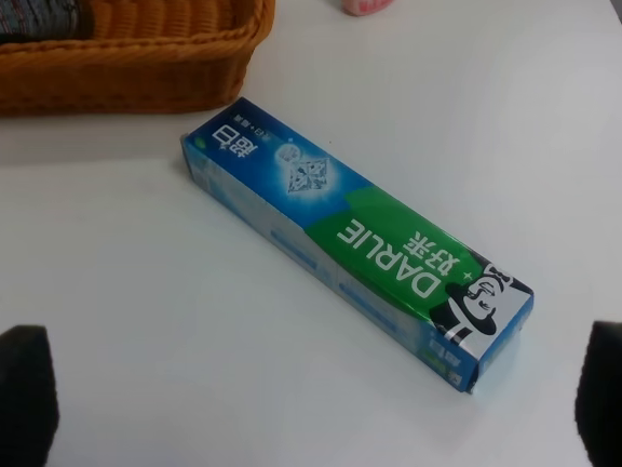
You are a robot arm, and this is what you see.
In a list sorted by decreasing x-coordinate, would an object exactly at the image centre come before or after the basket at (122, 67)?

before

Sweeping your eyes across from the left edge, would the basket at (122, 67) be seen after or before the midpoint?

before

